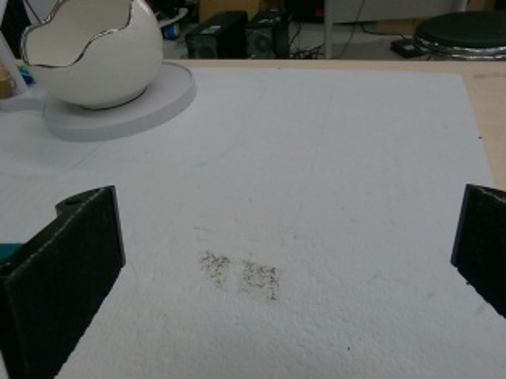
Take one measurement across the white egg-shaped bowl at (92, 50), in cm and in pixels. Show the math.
Real span: about 13.3 cm
Opposite edges: (21, 50), (161, 50)
Span in the image = 161 - 21 = 140 px
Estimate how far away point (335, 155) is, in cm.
27.6
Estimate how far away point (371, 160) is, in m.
0.266
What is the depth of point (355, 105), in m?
0.332
